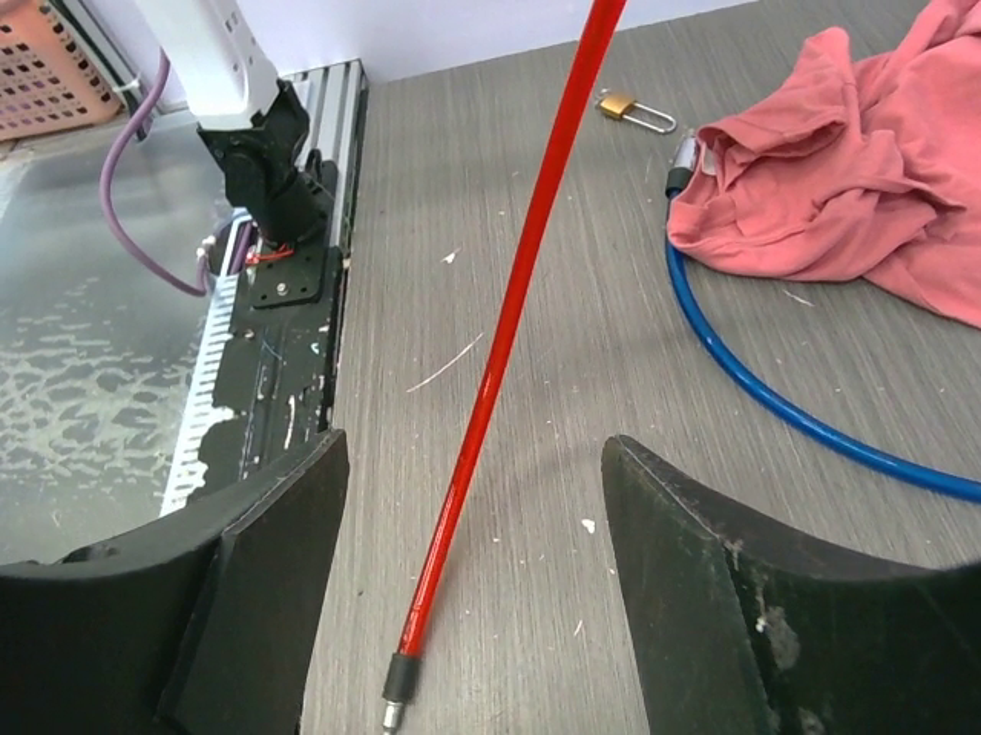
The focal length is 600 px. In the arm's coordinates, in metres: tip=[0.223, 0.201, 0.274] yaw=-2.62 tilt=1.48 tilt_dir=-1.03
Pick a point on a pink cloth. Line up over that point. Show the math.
Pink cloth: at (846, 179)
Where the gripper would land: (546, 646)
Error right in the image ~ 0.243 m
Error up in the image ~ 0.296 m
Image right, in the arm's axes = (cos(yaw), sin(yaw)) = (cos(-2.62), sin(-2.62)) = (-0.867, -0.498)
Image up, in the arm's axes = (-sin(yaw), cos(yaw)) = (0.498, -0.867)
Move = error right * image right + error up * image up = 0.243 * (-0.867, -0.498) + 0.296 * (0.498, -0.867) = (-0.063, -0.378) m
Goal = tip + move = (0.223, 0.201) + (-0.063, -0.378) = (0.160, -0.177) m
Distance to move = sqrt((-0.063)**2 + (-0.378)**2) = 0.383 m
Already lined up (within 0.02 m)? 0.383 >= 0.02, so no
